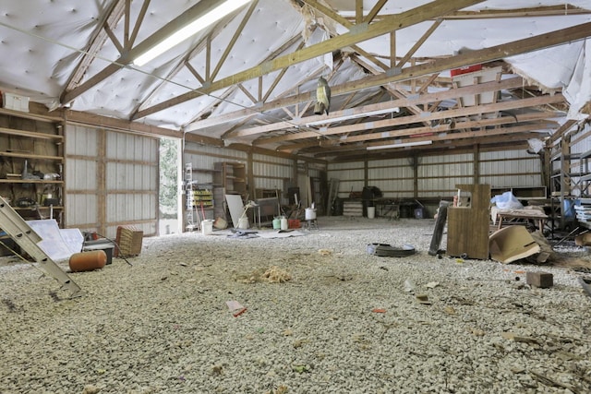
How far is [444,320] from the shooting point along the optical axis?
2314mm

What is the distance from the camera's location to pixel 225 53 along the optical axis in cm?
482

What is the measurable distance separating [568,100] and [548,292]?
4052 millimetres

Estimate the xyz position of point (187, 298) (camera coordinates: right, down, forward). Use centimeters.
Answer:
(-112, 105, 292)

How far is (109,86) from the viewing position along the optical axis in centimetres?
577

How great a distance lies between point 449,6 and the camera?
9.57 ft

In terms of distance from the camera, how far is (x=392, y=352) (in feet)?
6.09

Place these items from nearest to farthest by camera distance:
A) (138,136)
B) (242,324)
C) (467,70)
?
1. (242,324)
2. (467,70)
3. (138,136)

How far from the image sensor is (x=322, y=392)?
1.49m

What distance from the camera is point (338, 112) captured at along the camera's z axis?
7.56m

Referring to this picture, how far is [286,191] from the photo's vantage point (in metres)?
13.2

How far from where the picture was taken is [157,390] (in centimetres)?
151

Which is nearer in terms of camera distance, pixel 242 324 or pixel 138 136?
pixel 242 324

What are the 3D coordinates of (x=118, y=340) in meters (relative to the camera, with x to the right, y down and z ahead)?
(-1.29, 1.05, 2.05)

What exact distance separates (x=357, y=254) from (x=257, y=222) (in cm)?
590

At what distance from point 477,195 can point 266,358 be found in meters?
4.13

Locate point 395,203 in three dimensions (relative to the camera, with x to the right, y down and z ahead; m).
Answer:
(4.89, 0.32, 13.76)

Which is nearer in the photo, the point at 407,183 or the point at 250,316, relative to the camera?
the point at 250,316

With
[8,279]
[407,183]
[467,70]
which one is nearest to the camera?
[8,279]

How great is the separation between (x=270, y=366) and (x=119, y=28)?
517 centimetres

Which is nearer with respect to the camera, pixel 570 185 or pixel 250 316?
pixel 250 316

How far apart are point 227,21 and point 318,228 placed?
20.7 ft

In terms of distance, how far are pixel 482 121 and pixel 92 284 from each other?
10.0 m
